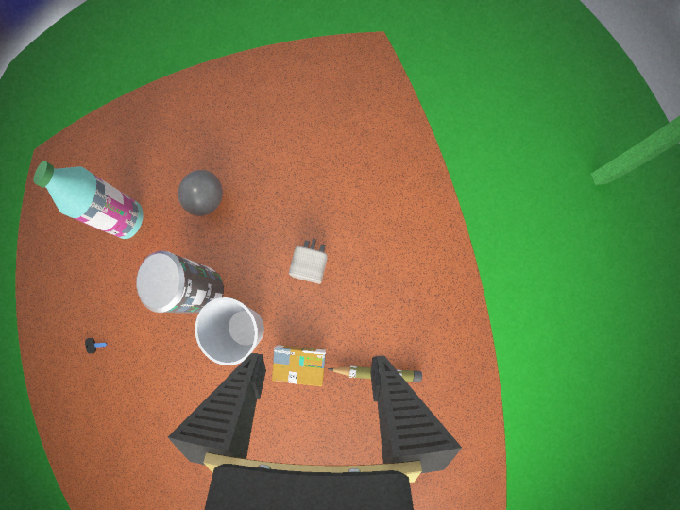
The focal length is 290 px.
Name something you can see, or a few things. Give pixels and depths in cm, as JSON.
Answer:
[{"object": "box", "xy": [298, 365], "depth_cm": 33.5}, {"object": "ball", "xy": [200, 193], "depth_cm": 34.2}, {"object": "cup", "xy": [228, 331], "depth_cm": 36.1}, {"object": "can", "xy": [177, 283], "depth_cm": 25.8}, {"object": "charger", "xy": [309, 263], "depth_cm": 34.7}, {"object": "key", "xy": [93, 345], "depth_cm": 34.9}]

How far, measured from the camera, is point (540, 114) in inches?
51.27

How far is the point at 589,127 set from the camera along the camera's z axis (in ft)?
4.331

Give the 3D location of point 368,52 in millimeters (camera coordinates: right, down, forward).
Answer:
(57, -401, 470)

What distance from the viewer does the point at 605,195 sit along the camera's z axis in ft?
4.003

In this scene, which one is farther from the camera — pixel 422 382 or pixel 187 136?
pixel 187 136

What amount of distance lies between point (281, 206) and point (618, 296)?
1.862m

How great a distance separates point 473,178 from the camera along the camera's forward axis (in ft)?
3.913

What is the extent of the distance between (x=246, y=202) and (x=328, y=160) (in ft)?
0.450

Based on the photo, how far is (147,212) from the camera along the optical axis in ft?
1.306

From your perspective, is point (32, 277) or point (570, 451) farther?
point (570, 451)

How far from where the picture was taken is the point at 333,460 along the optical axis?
1.103ft

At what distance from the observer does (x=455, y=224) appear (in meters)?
0.405

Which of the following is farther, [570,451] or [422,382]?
[570,451]

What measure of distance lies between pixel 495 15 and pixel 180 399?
2866 millimetres

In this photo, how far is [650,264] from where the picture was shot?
1148mm

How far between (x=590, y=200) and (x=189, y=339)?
1925 mm

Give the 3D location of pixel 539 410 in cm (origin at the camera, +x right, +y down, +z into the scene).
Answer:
(94.5, 73.5, 99.2)
